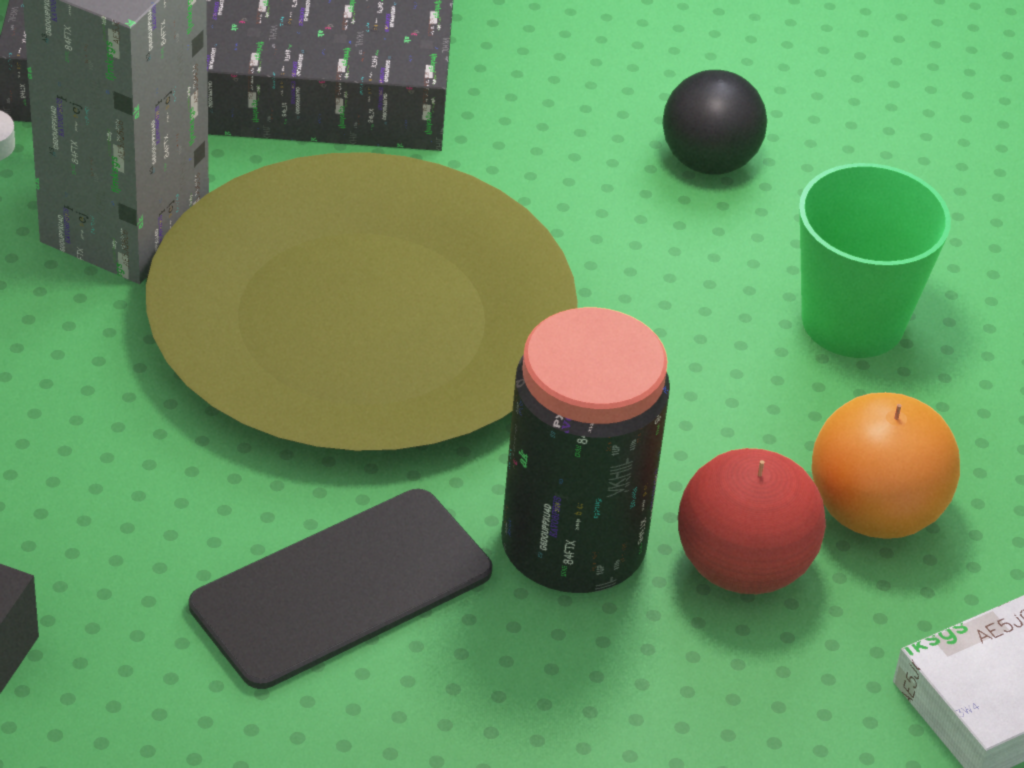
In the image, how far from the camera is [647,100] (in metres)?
1.912

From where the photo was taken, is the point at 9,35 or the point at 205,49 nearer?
the point at 205,49

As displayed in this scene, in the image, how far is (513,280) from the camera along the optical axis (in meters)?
1.766

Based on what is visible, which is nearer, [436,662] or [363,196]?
[436,662]

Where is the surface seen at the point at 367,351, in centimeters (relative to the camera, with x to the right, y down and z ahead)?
(-8.6, -1.9, 172.5)

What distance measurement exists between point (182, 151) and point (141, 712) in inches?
14.83

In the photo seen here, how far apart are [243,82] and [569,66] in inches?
9.18

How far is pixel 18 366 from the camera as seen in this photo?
170.4cm

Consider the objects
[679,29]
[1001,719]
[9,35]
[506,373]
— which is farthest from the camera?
[679,29]

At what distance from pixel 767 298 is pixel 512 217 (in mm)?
165

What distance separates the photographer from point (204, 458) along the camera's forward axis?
1.661 meters

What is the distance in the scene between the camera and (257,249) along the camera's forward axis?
1777 mm

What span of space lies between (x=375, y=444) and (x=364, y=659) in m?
0.141

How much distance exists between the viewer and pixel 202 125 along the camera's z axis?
5.748ft

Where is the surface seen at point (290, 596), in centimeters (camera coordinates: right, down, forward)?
(-12.1, 11.6, 158.2)

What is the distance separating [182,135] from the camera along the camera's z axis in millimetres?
1732

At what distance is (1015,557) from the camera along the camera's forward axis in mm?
1647

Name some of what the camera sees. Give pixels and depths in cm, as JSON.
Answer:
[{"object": "jar", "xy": [584, 449], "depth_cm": 151.8}, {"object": "ball", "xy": [714, 121], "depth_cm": 181.6}]
